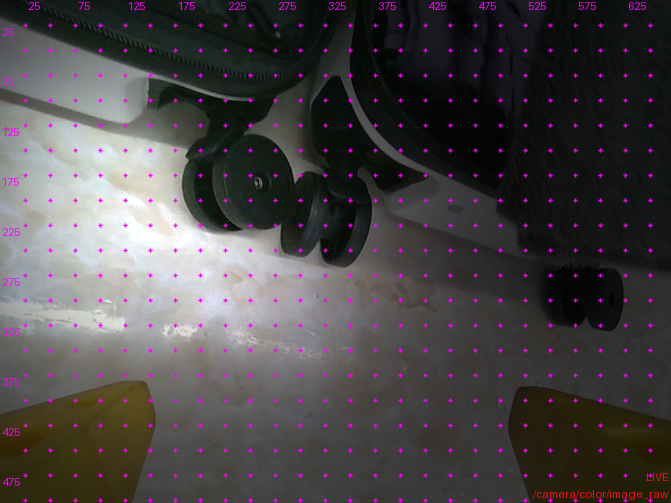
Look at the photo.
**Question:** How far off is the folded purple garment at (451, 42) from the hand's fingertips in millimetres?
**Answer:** 267

